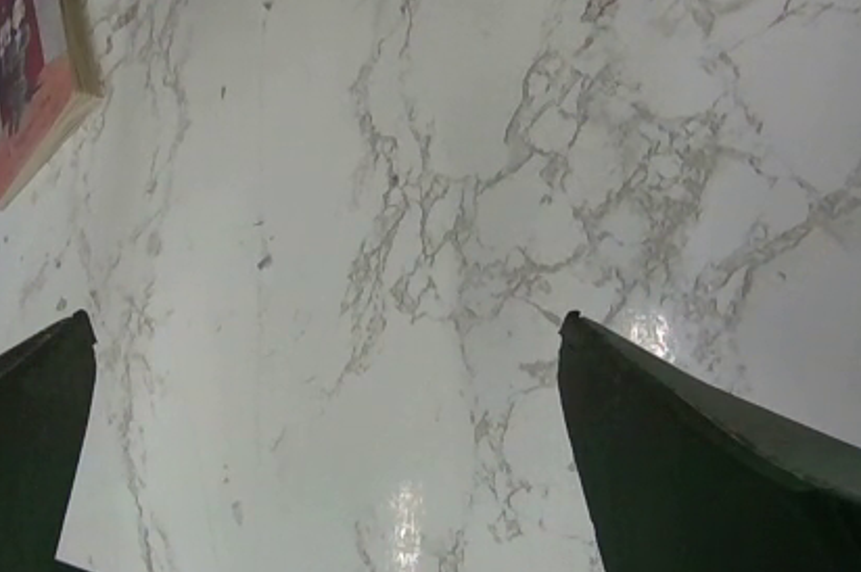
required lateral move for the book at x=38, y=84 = left
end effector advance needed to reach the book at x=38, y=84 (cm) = 30.4
